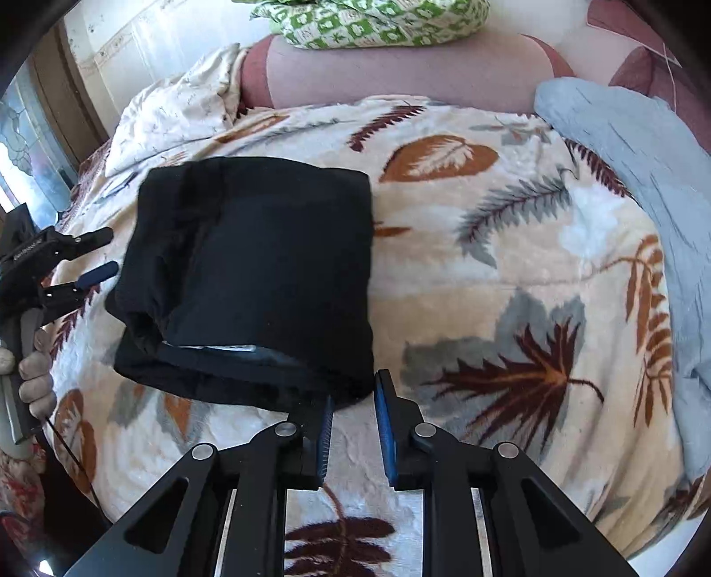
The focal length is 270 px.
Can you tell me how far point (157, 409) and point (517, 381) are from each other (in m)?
0.243

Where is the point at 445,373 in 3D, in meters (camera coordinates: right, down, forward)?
(0.055, 0.039, 0.148)

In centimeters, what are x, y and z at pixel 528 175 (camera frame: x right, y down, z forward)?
(21.1, -15.5, 24.8)

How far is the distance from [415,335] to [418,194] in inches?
5.85

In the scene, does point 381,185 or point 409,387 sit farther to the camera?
point 381,185

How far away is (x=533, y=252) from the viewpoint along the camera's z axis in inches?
7.50

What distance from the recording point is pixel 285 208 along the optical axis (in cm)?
15.5

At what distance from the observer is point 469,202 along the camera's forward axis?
0.230 meters

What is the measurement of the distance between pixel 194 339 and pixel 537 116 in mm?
652

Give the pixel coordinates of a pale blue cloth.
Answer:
[640,147]

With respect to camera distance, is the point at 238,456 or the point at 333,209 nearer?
the point at 238,456

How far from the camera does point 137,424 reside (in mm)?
144

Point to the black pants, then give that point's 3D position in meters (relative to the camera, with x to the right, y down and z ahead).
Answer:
[262,275], at (-0.044, -0.015, 0.129)

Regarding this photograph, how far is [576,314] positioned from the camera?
155 mm

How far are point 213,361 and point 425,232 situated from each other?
17.6cm

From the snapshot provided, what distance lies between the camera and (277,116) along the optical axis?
43.5cm

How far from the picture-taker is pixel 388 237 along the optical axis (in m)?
0.210

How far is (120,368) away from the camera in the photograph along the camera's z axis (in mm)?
147

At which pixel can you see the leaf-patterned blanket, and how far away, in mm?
(510, 284), 173 mm

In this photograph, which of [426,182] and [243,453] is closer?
[243,453]
